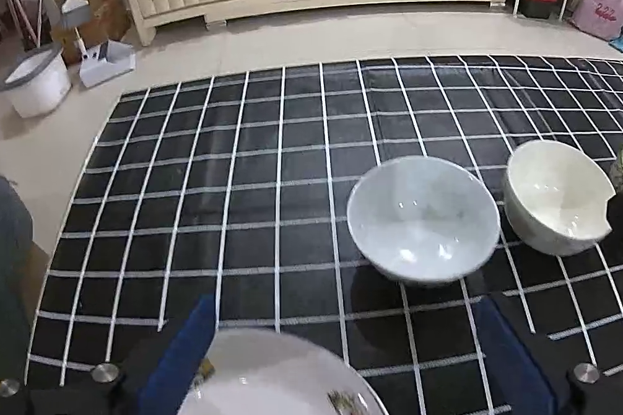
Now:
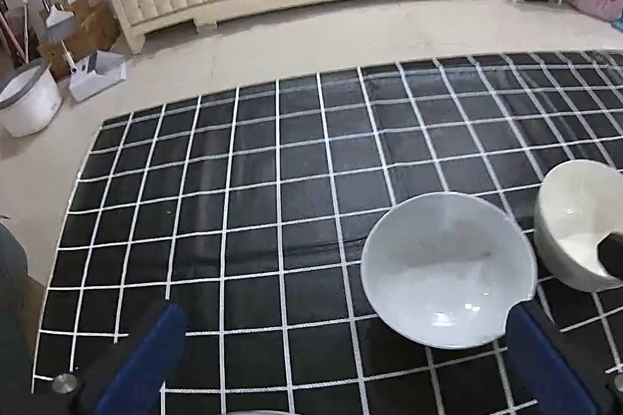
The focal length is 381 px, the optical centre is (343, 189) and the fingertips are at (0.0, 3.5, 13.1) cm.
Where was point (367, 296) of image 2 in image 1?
[352, 240]
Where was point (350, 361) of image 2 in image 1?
[334, 300]
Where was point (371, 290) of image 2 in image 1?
[355, 234]
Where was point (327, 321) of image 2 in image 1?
[315, 265]
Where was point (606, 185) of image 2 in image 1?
[575, 167]
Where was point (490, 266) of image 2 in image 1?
[462, 224]
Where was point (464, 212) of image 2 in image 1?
[440, 175]
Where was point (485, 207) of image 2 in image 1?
[459, 172]
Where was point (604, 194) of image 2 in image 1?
[573, 174]
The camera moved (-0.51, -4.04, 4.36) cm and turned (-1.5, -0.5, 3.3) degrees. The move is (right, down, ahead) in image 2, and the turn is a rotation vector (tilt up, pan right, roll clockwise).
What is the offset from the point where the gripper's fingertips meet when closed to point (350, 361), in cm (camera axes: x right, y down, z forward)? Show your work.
Match in image 1: (334, 300)
Lens distortion: too large to triangulate
Depth ≈ 24.8 cm
Right of the camera ≈ 0.5 cm
Down from the camera ≈ 12.1 cm
From the fingertips = (right, down, depth) - fingertips = (0.5, 12.1, 24.8) - (0.0, 3.5, 13.1) = (0.5, 8.6, 11.7) cm
Would closing now pinch that exact spot? no
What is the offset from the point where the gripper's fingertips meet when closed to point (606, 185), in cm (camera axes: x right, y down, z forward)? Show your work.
Match in image 1: (575, 167)
Lens distortion: too large to triangulate
Depth ≈ 26.8 cm
Right of the camera ≈ 22.4 cm
Down from the camera ≈ -0.3 cm
From the fingertips = (right, down, depth) - fingertips = (22.4, -0.3, 26.8) - (0.0, 3.5, 13.1) = (22.4, -3.8, 13.7) cm
Would closing now pinch that exact spot? no
